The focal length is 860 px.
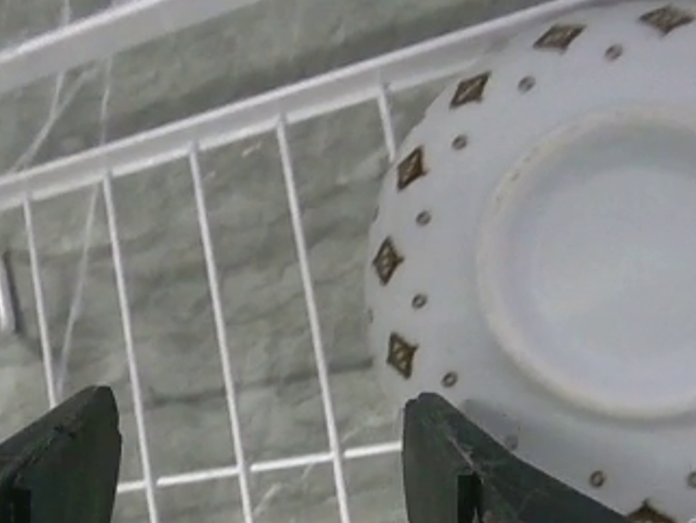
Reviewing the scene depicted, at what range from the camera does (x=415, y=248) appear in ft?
0.528

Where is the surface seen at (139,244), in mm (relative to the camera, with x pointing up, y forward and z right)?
(6, 277, -68)

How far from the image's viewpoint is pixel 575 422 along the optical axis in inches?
5.79

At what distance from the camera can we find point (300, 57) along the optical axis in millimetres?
266

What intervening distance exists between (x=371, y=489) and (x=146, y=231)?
10.9 centimetres

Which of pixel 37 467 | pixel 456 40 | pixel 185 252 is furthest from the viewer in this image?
pixel 185 252

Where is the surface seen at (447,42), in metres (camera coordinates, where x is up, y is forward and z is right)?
(0.049, 0.195, 0.022)

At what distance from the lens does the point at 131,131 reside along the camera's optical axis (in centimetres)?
28.2

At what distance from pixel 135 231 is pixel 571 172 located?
0.561 feet

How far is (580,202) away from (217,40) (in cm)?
16.6

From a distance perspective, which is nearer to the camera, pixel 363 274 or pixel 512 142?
pixel 512 142

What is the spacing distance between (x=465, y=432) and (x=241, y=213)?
0.161 m

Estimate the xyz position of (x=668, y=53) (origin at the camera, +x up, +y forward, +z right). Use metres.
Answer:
(0.035, 0.147, 0.053)

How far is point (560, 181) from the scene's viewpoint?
144 millimetres

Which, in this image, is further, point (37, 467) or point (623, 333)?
point (623, 333)

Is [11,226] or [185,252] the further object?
[11,226]

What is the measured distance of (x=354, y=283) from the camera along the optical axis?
0.254 m

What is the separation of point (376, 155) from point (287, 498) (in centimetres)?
10.6

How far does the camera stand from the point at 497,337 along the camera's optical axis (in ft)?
0.489

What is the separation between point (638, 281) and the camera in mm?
138

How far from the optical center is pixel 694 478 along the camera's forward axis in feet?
0.468

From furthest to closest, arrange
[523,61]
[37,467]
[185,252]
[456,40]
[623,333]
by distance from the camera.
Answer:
[185,252]
[456,40]
[523,61]
[623,333]
[37,467]

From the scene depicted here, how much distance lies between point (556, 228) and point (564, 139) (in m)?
0.015
